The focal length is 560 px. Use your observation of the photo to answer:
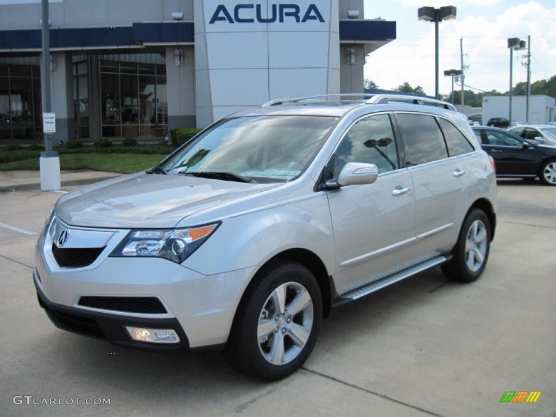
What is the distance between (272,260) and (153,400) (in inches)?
44.9

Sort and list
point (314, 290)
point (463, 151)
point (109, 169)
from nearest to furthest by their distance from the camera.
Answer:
point (314, 290) → point (463, 151) → point (109, 169)

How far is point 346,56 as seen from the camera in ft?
75.9

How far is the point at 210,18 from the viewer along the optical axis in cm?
1938

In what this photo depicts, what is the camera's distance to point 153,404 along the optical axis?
11.3ft

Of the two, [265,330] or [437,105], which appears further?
[437,105]

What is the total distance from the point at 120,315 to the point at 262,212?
1070 mm

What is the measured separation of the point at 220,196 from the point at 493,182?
3.72 meters

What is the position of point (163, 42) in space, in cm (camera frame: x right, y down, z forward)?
(-446, -648, 2192)

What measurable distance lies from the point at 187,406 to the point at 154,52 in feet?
80.6

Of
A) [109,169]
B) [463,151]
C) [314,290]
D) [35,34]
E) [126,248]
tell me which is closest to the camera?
[126,248]

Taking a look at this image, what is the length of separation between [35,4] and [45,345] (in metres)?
23.9

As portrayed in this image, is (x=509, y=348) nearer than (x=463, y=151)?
Yes

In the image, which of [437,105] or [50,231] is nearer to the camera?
[50,231]

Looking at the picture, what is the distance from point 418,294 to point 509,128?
14492mm

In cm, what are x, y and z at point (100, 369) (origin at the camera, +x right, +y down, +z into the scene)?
(-124, 113, 392)

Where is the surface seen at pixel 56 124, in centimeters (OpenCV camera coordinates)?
(-991, -378, 2514)

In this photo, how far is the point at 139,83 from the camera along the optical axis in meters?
30.3

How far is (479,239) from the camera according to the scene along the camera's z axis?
6.02 meters

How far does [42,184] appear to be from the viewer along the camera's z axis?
1359cm

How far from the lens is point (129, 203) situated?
374 cm

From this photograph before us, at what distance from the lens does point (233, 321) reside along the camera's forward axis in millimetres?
3436

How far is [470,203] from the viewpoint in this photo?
18.8ft
